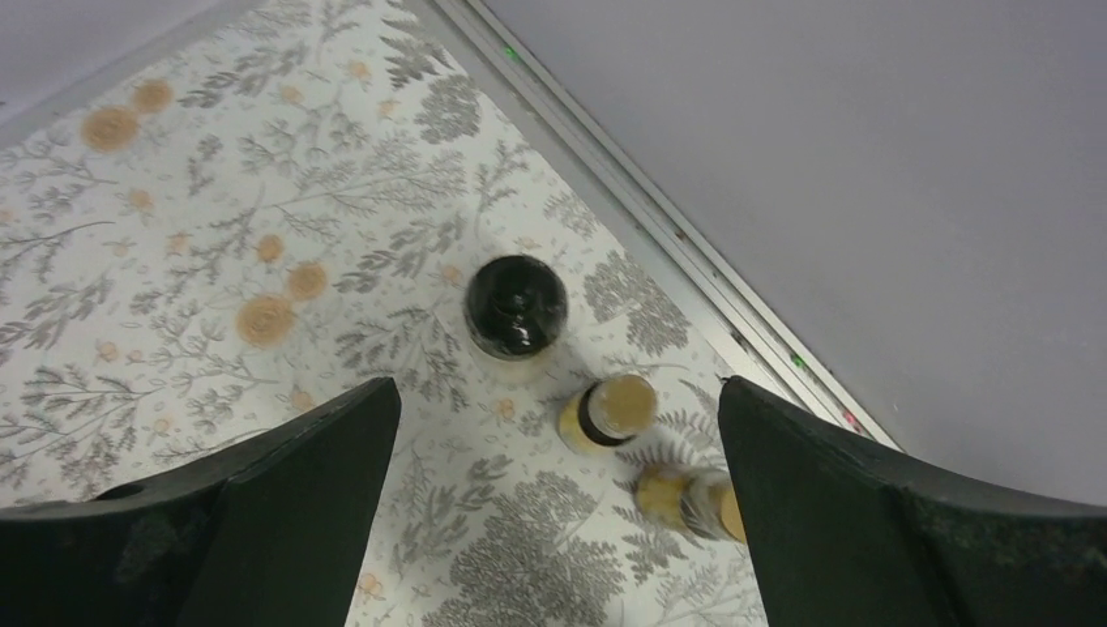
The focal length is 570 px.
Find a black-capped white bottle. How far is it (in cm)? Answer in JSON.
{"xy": [516, 305], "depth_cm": 29.7}
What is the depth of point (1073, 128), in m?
0.229
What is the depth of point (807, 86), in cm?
31.4
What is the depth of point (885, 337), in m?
0.399
